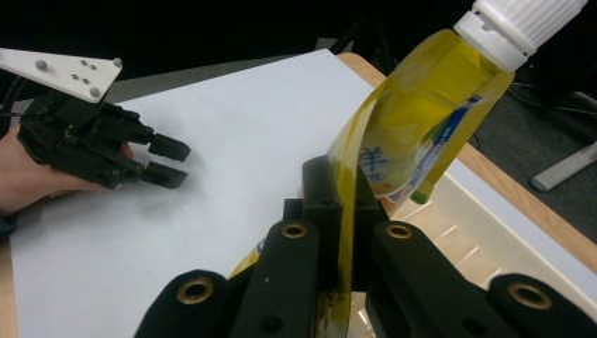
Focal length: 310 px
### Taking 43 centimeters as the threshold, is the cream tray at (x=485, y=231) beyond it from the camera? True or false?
false

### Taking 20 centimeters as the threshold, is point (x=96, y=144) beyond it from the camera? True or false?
true

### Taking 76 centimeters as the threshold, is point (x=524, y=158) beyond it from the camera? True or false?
true

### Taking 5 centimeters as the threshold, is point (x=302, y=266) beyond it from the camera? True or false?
true

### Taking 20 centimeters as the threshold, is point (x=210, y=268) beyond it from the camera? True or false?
true

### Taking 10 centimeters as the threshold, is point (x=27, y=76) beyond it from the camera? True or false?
true

